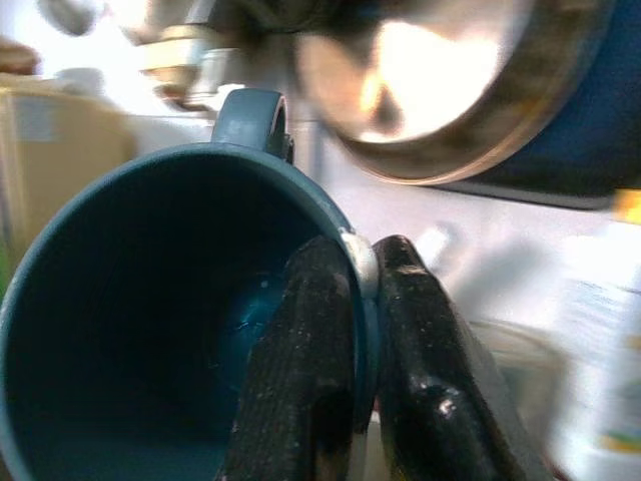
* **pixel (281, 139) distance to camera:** 0.129 metres
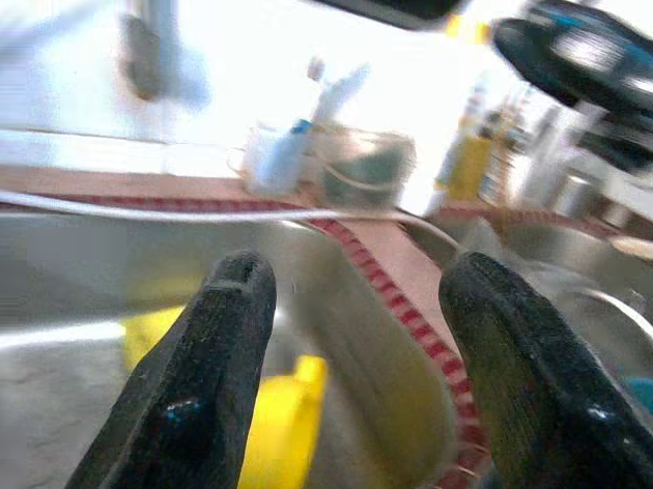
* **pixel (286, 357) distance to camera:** 0.462 metres
